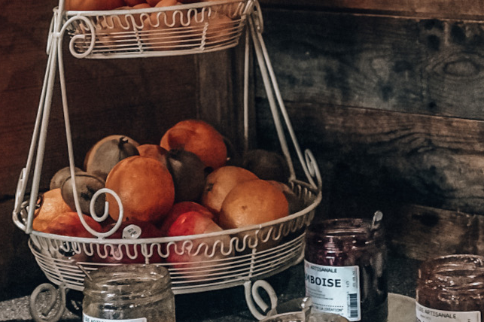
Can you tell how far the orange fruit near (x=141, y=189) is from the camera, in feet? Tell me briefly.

About 5.6 feet.

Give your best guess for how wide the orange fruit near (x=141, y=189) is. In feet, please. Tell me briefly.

Maybe 0.2 feet.

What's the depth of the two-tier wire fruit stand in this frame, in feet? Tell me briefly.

Maybe 5.7 feet.

